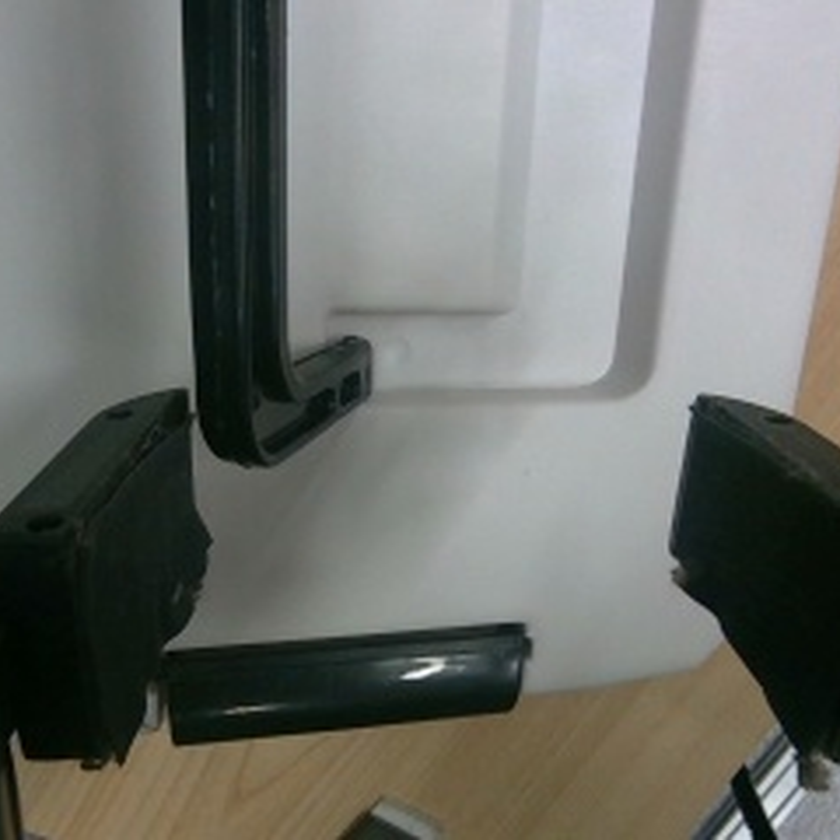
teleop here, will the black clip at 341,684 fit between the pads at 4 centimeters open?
yes

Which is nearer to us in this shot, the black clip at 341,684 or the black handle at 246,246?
the black handle

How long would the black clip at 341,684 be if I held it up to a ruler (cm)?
7.0 centimeters

